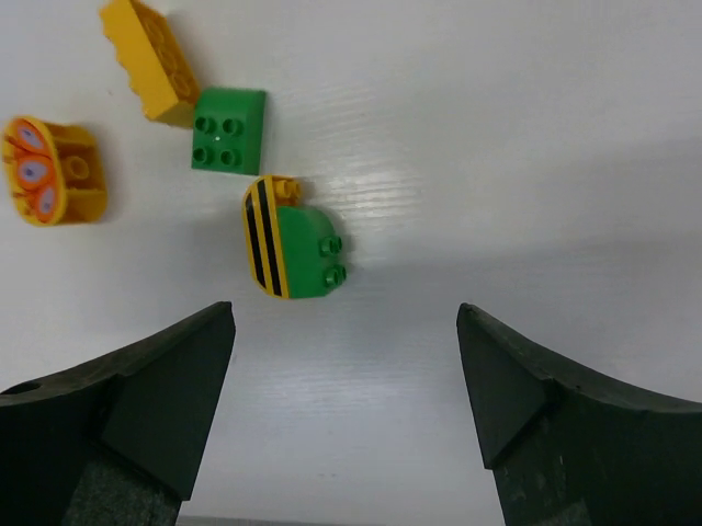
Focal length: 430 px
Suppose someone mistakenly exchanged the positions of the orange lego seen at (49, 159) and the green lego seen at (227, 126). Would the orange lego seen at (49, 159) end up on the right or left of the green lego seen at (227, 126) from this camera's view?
right
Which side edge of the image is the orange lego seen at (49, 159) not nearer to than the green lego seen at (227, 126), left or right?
right
